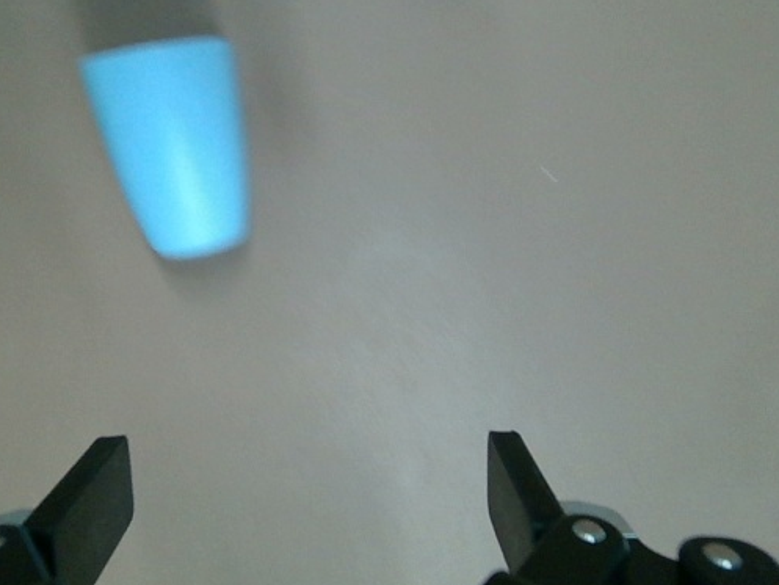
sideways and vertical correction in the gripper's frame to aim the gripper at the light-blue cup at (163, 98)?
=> left 7.5 cm, up 10.3 cm
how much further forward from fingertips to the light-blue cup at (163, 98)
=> approximately 13.3 cm
